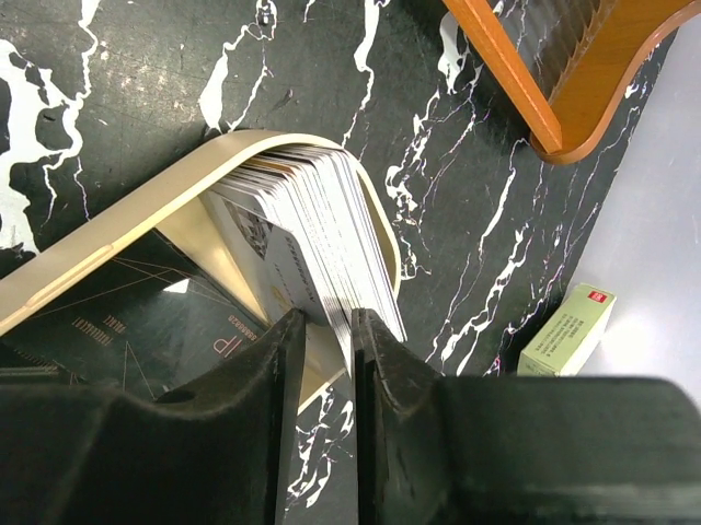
Question: Estimate how far point column 34, row 230 lies from point column 210, row 177 in the physical scene. [millimetres] No need to be exact.
Answer: 68

Question: Estimate how far point column 446, row 300 lies from point column 549, row 38 in the physical scene. [millimetres] No need to be exact.
Answer: 174

Question: Estimate how far point column 481, row 127 lies from point column 426, row 361 in the physical scene. [millimetres] No need to be exact.
Answer: 155

Question: what depth is point column 222, row 210 at
[millimetres] No need to be exact.
Answer: 151

Question: is point column 34, row 230 closer than 400 millimetres to the camera
Answer: Yep.

Question: Estimate the distance between the camera and point column 481, row 127. [millimetres] No need to be exact.
Answer: 253

